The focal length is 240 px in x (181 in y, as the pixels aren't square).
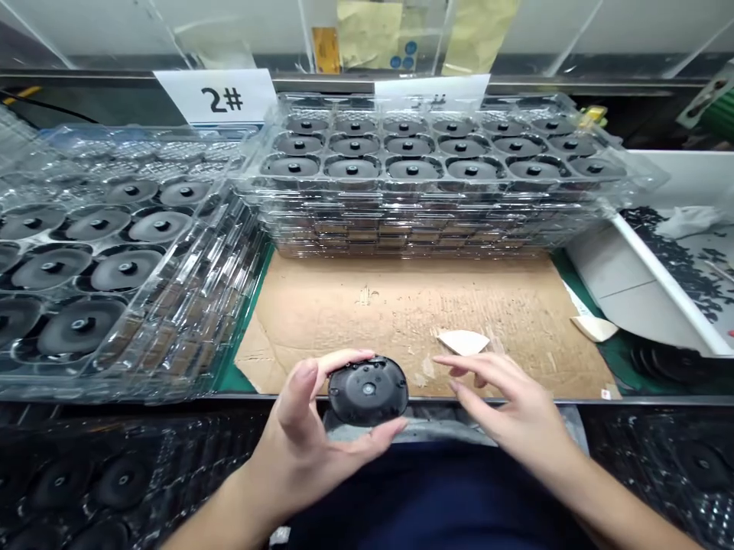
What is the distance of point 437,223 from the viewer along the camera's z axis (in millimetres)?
331

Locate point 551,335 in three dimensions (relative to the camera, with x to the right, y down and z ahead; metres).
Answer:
(0.272, 0.118, 0.350)

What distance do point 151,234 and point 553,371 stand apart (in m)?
0.550

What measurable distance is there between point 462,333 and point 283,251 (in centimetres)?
33.3

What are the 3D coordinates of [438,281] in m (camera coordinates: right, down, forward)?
(0.120, 0.013, 0.398)

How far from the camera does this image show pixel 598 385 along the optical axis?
315mm

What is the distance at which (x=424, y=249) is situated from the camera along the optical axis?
40.4 centimetres

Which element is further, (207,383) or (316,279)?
(316,279)

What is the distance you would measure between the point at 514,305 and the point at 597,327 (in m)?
0.114

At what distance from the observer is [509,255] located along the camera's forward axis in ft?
1.379

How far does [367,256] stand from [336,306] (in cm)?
13.2

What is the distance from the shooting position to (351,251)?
40.8 cm

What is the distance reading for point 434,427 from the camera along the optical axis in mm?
305

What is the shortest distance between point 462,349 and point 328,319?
196 mm

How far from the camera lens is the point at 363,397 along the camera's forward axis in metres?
0.176

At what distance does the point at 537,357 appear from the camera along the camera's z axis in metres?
0.333

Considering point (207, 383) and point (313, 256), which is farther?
point (313, 256)

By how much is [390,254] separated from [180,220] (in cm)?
30.0

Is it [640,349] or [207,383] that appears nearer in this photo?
[207,383]

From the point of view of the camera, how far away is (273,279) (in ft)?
1.307

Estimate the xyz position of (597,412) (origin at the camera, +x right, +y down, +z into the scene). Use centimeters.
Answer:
(41.9, 33.1, 43.3)
